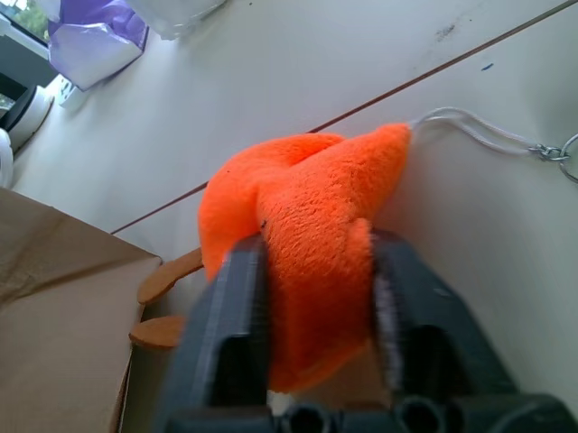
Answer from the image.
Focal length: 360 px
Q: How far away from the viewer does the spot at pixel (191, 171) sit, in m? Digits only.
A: 0.204
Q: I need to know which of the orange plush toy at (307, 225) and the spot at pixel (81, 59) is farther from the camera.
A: spot at pixel (81, 59)
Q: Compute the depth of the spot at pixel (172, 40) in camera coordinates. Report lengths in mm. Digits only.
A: 333
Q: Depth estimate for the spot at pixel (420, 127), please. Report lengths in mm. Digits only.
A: 119
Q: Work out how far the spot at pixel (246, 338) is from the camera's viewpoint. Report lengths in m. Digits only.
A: 0.062
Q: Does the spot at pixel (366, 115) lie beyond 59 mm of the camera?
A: Yes
